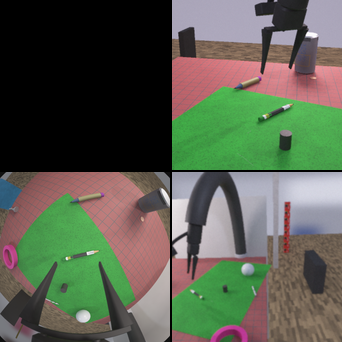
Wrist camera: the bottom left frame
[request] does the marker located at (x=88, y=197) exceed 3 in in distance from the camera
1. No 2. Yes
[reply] 2.
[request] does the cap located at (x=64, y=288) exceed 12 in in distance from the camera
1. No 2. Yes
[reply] 1.
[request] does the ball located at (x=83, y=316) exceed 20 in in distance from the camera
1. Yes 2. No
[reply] 2.
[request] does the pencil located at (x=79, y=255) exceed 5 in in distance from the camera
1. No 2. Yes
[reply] 2.
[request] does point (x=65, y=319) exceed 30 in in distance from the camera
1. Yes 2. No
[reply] 1.
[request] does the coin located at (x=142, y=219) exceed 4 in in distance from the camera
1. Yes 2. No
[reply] 1.
